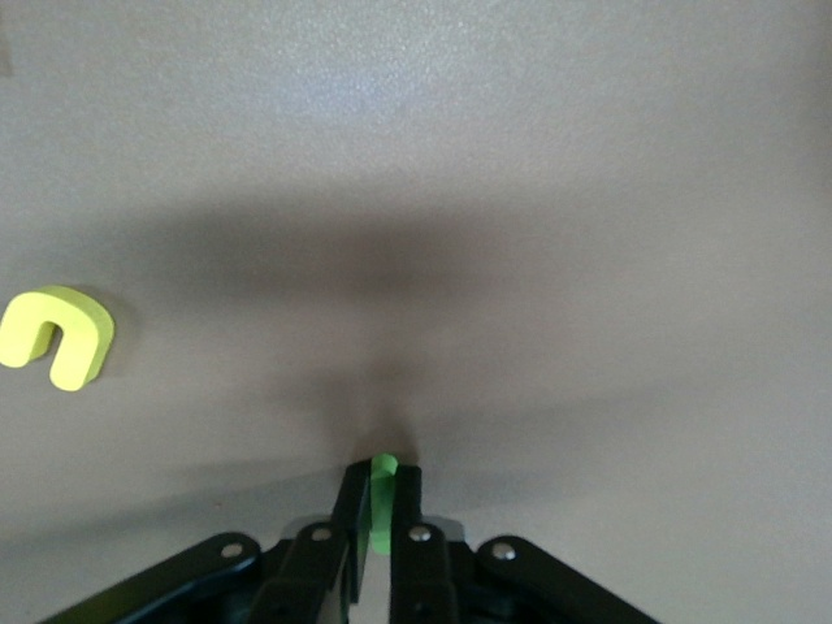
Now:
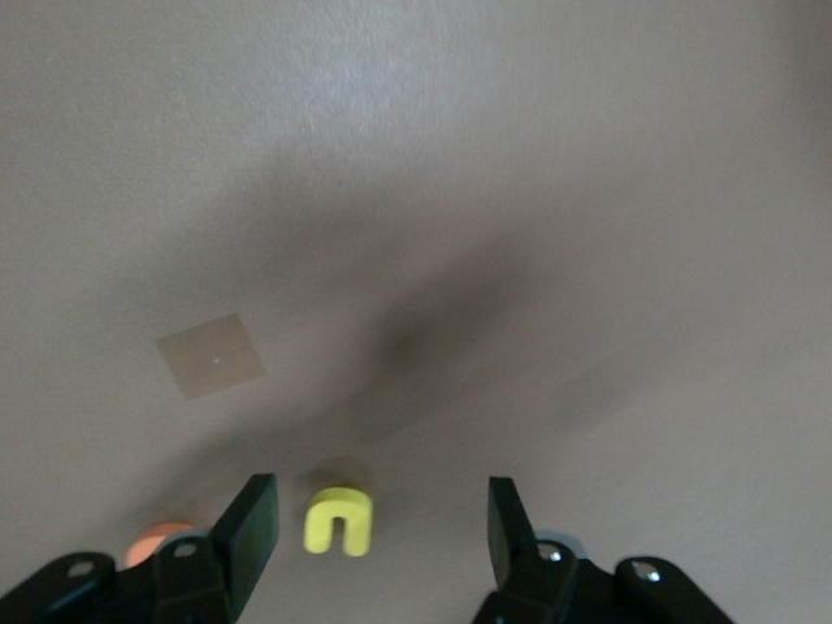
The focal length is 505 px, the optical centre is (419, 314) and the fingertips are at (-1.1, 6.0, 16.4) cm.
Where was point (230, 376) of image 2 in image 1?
out of view
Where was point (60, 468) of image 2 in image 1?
out of view
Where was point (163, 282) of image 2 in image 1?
out of view
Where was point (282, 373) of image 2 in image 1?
[40, 88]
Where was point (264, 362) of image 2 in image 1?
[15, 59]
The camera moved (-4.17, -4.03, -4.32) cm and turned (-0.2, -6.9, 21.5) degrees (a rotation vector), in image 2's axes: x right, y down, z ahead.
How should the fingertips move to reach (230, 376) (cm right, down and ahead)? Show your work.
Match in image 1: out of view, so can't triangulate
Depth by eye ≈ 17.2 cm
Right of the camera = (x - centre x) × depth / focal length = (230 - 419) × 17.2 / 505 = -6.4 cm
Down from the camera = (y - centre y) × depth / focal length = (376 - 314) × 17.2 / 505 = 2.1 cm
Offset = (right, down, depth) - fingertips = (-6.4, 2.1, 17.2) - (-1.1, 6.0, 16.4) = (-5.3, -3.9, 0.8) cm
Between the fingers? no
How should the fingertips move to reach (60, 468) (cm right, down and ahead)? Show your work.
Match in image 1: out of view, so can't triangulate
Depth by eye ≈ 17.8 cm
Right of the camera ≈ -12.8 cm
Down from the camera ≈ 5.5 cm
Offset = (right, down, depth) - fingertips = (-12.8, 5.5, 17.8) - (-1.1, 6.0, 16.4) = (-11.7, -0.5, 1.4) cm
Between the fingers? no
